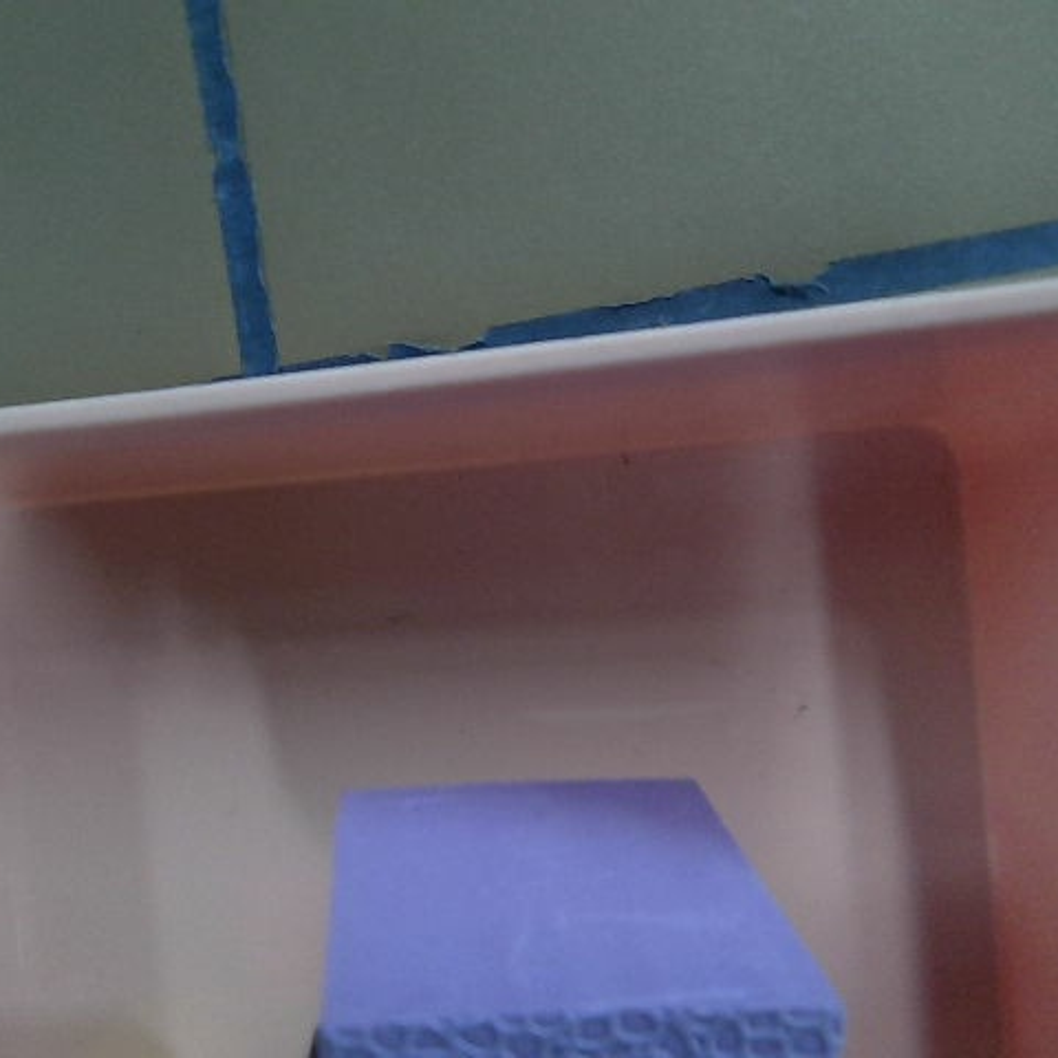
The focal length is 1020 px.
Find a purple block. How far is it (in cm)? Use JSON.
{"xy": [534, 920], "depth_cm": 14.6}
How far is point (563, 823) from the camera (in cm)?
17.6
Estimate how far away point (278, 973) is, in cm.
25.8
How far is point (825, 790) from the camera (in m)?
0.23
